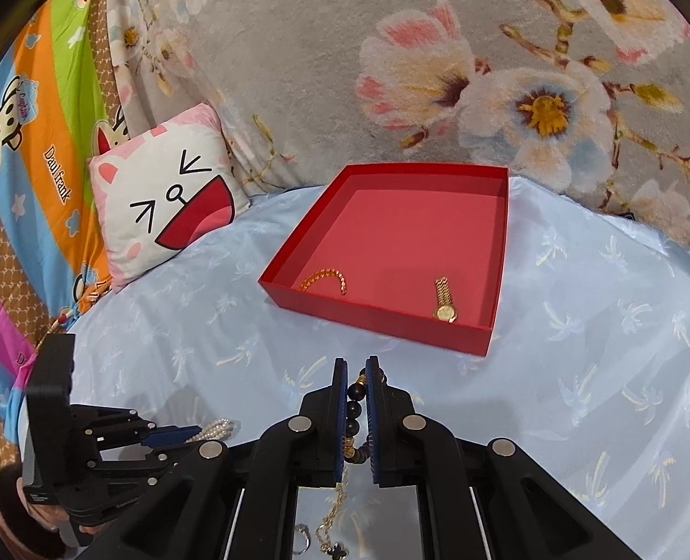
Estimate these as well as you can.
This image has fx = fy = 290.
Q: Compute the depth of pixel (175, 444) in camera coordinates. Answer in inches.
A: I'd say 7.1 inches.
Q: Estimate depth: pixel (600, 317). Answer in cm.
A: Around 19.3 centimetres.
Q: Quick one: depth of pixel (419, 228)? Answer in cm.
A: About 35.2 centimetres.
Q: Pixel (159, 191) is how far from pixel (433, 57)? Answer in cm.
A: Just about 53.9 centimetres.
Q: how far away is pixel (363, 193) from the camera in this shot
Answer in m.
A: I'd estimate 0.442 metres.
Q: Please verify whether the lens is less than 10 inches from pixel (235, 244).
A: No
